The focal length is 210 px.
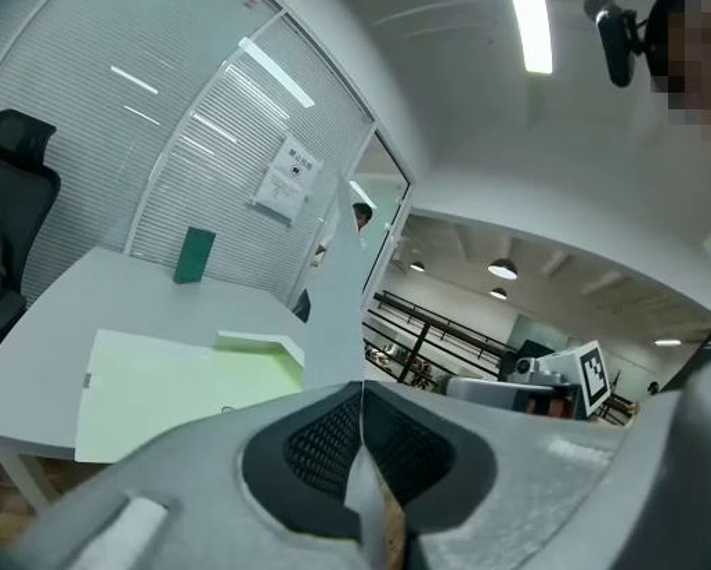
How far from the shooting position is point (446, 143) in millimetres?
2264

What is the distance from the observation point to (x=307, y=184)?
1319 mm

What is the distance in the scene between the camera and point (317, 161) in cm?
129.9

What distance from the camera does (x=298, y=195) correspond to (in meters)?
1.301

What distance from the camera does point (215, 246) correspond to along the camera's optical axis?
3.428ft

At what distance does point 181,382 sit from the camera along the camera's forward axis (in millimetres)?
338

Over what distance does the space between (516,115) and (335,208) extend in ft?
7.654

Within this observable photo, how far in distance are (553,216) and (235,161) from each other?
268.0 centimetres

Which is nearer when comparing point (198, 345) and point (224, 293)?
point (198, 345)

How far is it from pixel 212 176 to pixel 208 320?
30.08 inches

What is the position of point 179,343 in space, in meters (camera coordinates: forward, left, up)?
(0.435, 0.446, -0.150)

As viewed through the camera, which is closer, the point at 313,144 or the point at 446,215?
the point at 313,144

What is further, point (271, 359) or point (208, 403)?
point (271, 359)

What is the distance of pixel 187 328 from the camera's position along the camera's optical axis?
53.0cm

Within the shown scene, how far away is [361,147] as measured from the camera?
1.506 m

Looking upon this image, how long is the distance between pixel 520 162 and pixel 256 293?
2879mm

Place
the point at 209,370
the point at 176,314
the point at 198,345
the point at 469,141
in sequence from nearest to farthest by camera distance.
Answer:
the point at 209,370
the point at 198,345
the point at 176,314
the point at 469,141

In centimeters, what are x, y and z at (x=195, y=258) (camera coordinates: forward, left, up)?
(82.1, 72.4, 11.8)

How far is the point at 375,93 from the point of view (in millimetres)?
1360

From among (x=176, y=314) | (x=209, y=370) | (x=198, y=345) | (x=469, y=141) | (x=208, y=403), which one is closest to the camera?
(x=208, y=403)

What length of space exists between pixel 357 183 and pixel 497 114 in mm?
1901

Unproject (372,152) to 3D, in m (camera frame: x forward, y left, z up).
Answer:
(1.716, -0.149, 1.213)

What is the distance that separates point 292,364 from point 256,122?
1240 mm
